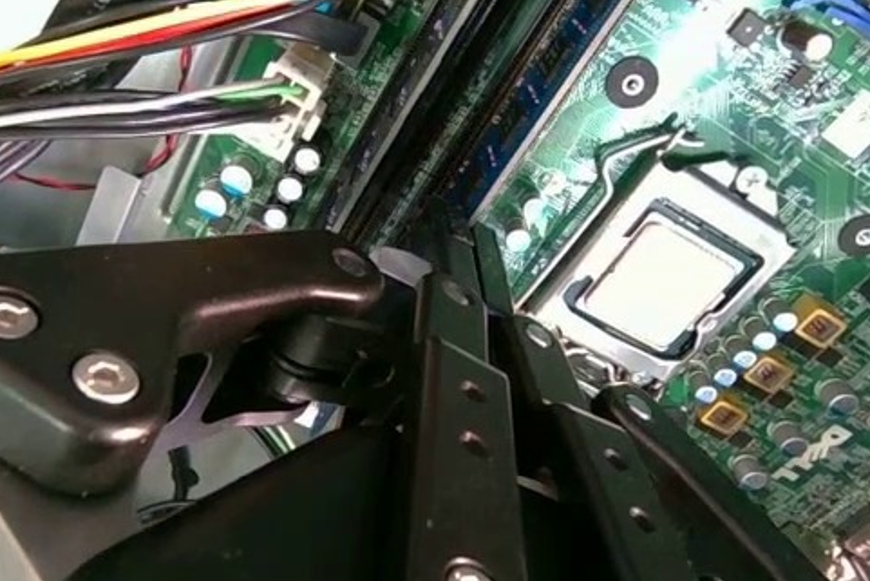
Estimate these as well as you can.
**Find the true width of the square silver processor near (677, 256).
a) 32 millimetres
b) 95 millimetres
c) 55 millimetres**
c)

